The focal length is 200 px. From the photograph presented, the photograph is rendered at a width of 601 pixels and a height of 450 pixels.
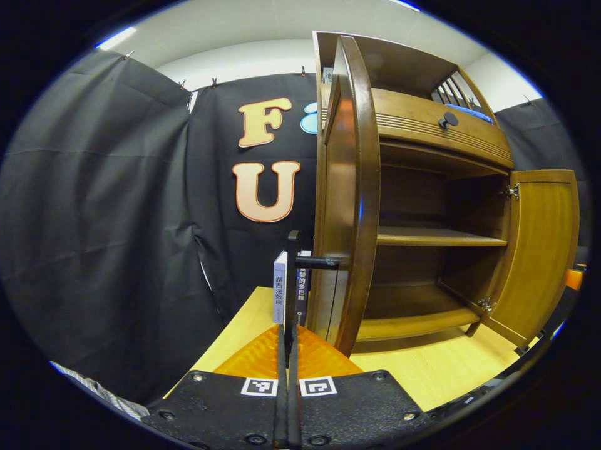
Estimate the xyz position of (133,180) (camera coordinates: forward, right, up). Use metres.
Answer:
(0.456, -0.521, 0.161)

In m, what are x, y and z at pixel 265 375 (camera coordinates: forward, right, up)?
(0.066, -0.014, -0.078)

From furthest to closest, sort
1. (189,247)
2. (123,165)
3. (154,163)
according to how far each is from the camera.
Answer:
(189,247) → (154,163) → (123,165)

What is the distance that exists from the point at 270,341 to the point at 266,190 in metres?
0.580

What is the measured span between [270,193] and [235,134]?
0.281 m

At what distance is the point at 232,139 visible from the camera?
2.035ft

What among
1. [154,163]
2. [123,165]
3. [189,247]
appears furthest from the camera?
[189,247]

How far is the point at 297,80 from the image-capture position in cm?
57.8

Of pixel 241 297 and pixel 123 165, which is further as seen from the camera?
pixel 241 297

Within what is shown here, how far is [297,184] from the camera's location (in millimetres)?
627

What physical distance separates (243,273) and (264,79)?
0.855m

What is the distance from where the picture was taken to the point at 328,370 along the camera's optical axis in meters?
0.071

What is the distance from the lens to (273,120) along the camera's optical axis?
0.602 meters

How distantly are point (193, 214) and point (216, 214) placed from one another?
0.098 m

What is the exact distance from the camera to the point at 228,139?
621 millimetres

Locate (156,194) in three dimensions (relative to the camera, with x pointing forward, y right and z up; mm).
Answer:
(551, -488, 123)

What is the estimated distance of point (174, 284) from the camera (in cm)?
60.9

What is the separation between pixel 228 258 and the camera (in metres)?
0.676

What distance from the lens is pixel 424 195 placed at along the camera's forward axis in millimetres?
523

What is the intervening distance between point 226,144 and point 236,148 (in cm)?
4.5

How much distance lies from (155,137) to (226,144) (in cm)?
27.3

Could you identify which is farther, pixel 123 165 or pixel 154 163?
pixel 154 163
